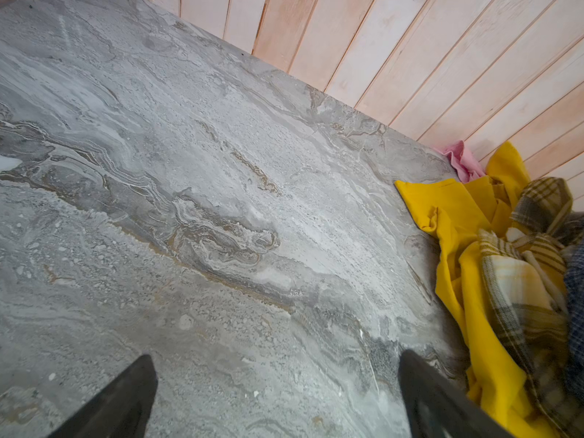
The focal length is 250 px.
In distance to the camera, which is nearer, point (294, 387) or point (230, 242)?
point (294, 387)

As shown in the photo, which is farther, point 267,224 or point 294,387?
point 267,224

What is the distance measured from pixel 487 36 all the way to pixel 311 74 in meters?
0.250

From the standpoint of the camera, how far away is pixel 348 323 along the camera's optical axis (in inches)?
9.03

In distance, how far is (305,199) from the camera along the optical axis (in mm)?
282

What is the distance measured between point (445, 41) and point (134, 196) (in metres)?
0.460

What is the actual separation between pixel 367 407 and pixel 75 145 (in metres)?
0.318

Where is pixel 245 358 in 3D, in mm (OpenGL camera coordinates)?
(-35, -97, -179)

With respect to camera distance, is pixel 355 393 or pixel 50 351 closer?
pixel 50 351

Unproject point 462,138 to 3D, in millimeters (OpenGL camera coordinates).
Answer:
(322, 141, -492)

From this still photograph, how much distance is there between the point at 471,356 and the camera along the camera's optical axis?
238mm

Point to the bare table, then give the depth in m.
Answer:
(198, 190), 0.229 m

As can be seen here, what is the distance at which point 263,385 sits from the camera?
0.175 meters

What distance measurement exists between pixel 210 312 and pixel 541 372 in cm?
30.4

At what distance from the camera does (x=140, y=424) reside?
78 mm

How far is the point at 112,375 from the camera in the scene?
142 millimetres

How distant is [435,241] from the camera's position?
1.141 ft

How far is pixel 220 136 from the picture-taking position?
27.3 centimetres
